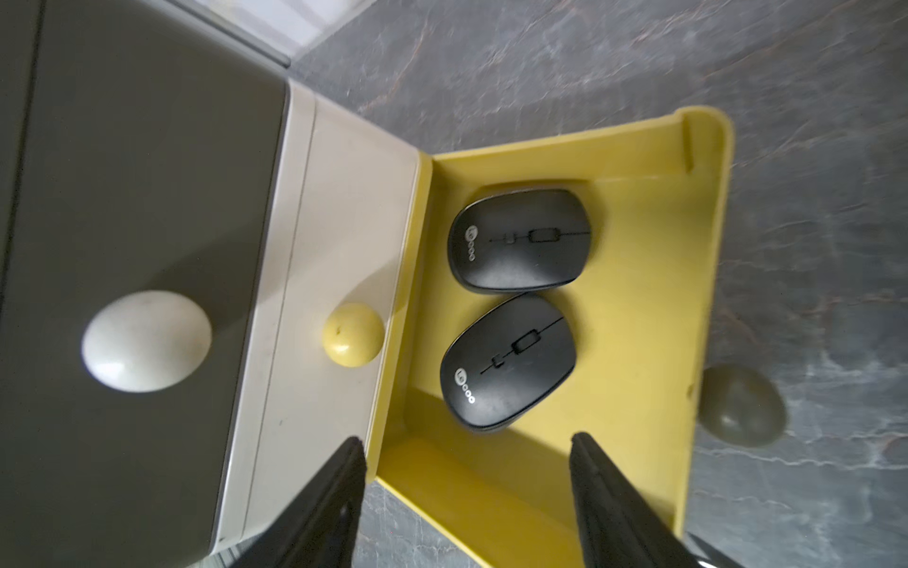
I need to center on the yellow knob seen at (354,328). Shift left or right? Left
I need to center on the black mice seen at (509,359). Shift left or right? Right
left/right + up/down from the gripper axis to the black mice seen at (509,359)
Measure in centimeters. Right 2.7 centimeters; down 3.4 centimeters
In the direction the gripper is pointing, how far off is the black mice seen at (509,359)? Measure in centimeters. 8.1 centimeters
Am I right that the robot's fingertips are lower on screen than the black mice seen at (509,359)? Yes
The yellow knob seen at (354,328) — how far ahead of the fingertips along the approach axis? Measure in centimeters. 5.9 centimeters
